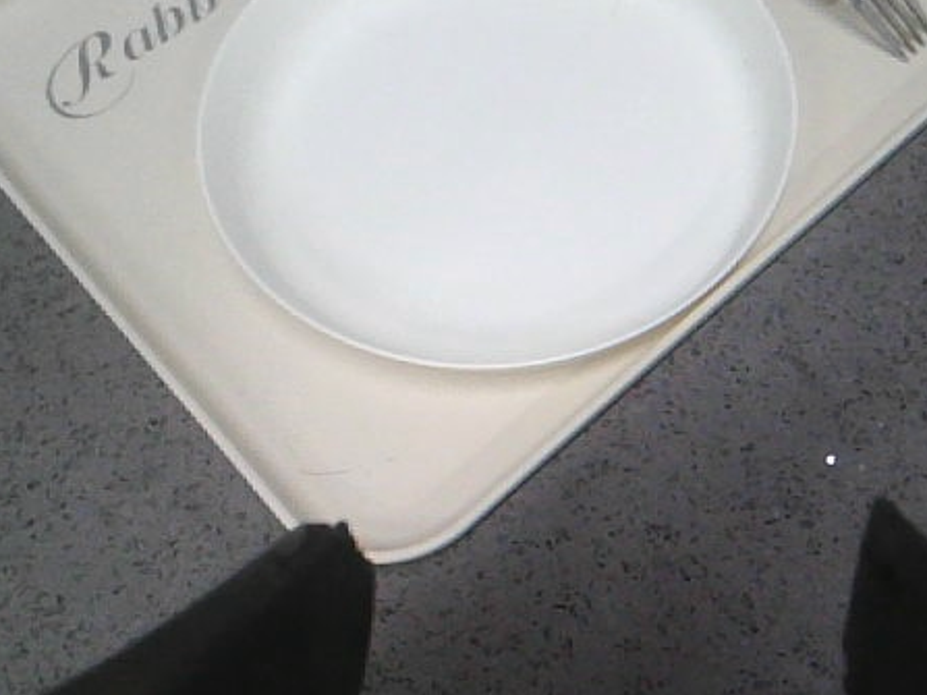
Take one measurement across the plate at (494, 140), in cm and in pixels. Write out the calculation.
Physical size ≈ 18.3 cm
Edges: (200, 143), (793, 143)
Size in pixels = 793 - 200 = 593 px
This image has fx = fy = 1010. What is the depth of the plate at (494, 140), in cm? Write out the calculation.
Depth = focal length * physical size / size in pixels = 1010 * 18.3 / 593 = 31.2 cm
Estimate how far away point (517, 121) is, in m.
0.34
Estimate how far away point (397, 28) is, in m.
0.35
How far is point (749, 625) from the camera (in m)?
0.27
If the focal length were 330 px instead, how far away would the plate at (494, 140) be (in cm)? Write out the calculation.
Depth = focal length * physical size / size in pixels = 330 * 18.3 / 593 = 10.2 cm
